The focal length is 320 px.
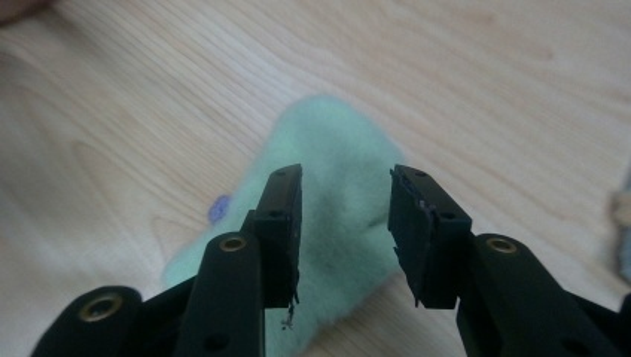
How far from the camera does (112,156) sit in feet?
0.518

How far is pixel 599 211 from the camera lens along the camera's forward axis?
16.0cm

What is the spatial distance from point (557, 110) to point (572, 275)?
93mm

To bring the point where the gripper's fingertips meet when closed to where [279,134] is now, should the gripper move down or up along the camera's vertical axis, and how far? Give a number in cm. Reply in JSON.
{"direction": "up", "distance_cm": 2.8}

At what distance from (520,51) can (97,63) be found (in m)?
0.249

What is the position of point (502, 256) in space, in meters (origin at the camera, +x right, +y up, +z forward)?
(0.037, -0.016, 0.064)

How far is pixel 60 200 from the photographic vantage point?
0.149 m

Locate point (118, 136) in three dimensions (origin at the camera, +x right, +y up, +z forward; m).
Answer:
(-0.099, 0.021, 0.162)

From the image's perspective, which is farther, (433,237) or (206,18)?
(206,18)

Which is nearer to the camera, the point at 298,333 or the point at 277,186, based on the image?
the point at 277,186

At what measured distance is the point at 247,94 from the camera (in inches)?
6.91

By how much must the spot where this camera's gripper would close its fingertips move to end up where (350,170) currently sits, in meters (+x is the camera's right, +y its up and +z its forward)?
(0.005, 0.010, 0.012)

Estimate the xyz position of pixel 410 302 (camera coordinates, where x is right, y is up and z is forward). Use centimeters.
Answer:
(4.1, -5.4, 13.9)

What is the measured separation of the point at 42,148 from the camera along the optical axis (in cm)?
15.8

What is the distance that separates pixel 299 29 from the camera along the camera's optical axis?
196mm

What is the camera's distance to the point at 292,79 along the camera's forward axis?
0.594 feet

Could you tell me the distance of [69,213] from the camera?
0.480 feet

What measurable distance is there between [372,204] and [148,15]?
7.03 inches

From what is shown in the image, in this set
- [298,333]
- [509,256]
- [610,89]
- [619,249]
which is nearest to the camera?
[509,256]

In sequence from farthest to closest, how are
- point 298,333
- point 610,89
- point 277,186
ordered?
point 610,89, point 298,333, point 277,186

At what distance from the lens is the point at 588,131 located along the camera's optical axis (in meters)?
0.178

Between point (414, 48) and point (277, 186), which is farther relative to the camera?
point (414, 48)

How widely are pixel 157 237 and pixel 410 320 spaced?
0.116 metres

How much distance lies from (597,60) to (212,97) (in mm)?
234

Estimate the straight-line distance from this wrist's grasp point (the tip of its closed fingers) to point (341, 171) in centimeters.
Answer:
1.5

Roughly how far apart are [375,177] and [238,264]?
0.248 ft

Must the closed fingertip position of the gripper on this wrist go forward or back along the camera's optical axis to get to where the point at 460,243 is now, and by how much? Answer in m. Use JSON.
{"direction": "back", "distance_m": 0.042}
